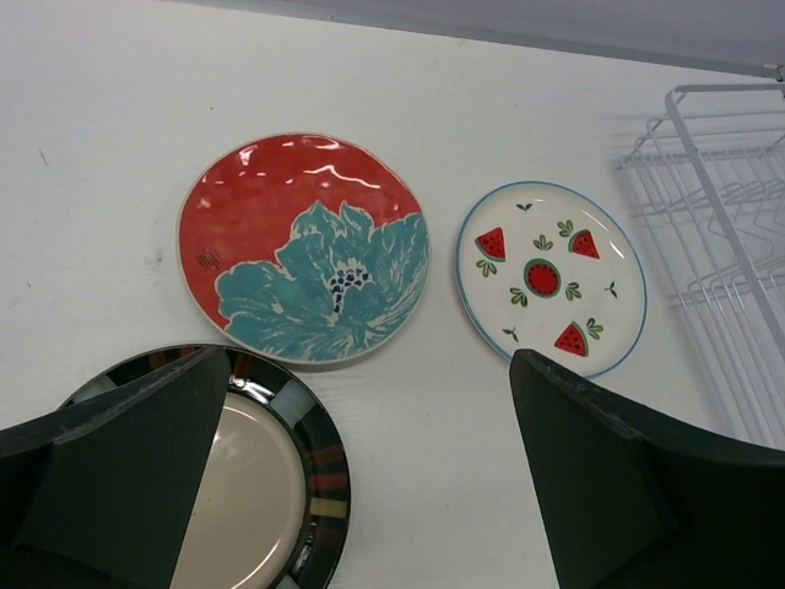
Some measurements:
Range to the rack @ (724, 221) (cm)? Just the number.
42.1
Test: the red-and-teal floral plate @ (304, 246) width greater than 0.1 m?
Yes
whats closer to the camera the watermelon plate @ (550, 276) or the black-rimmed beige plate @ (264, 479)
black-rimmed beige plate
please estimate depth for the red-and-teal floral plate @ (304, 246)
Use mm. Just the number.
424
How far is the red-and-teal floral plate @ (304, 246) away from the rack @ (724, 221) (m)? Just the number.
0.373
